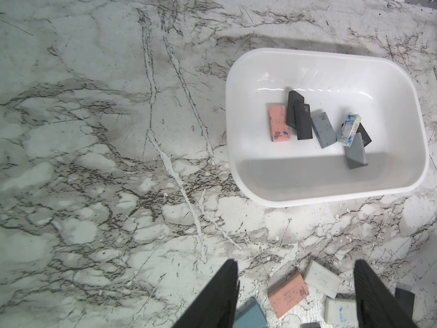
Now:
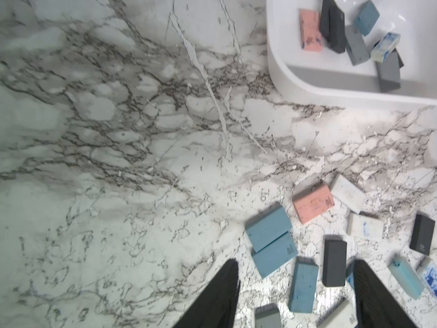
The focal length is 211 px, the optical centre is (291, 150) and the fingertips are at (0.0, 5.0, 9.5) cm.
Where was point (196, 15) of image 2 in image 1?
[171, 127]
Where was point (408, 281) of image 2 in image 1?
out of view
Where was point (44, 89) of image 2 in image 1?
[33, 222]
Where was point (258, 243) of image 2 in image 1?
out of view
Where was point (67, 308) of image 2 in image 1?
out of view
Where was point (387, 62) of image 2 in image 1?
[352, 144]
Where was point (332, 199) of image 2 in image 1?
[306, 289]
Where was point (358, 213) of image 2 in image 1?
[334, 297]
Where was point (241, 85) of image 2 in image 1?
[214, 186]
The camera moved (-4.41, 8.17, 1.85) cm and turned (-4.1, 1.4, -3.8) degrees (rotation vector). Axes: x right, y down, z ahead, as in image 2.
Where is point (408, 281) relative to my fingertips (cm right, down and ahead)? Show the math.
Same point in image 1: out of view, so can't triangulate
Estimated depth ≈ 25.0 cm
Right of the camera ≈ 13.8 cm
Down from the camera ≈ 14.6 cm
Offset = (right, down, depth) - fingertips = (13.8, 14.6, 25.0) - (0.0, 5.0, 9.5) = (13.8, 9.6, 15.5) cm
If I closed now, would that point be between the fingertips? no
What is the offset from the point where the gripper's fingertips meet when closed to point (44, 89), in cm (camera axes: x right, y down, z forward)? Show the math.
Same point in image 1: (33, 222)
Lens distortion: small, but non-square pixels can throw off triangulation
Estimated depth ≈ 17.8 cm
Right of the camera ≈ -20.9 cm
Down from the camera ≈ -4.8 cm
Offset = (right, down, depth) - fingertips = (-20.9, -4.8, 17.8) - (0.0, 5.0, 9.5) = (-20.9, -9.8, 8.3) cm
If I closed now, would that point be between the fingertips? no
